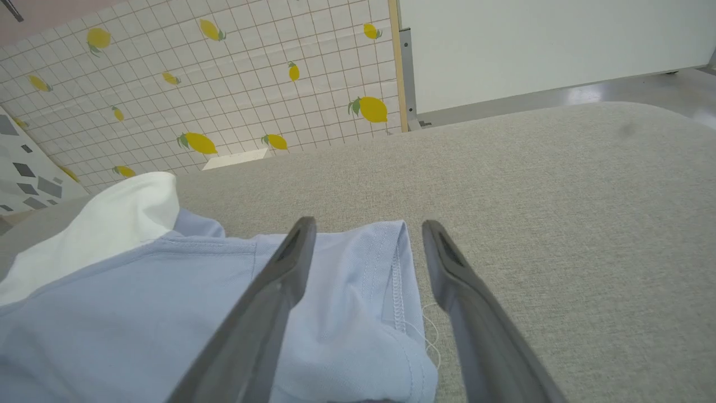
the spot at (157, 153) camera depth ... 0.96 m.
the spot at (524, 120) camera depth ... 0.36 m.
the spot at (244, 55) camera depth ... 0.76 m.
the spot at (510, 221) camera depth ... 0.23 m.
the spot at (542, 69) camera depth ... 0.95 m.
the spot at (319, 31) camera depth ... 0.73 m.
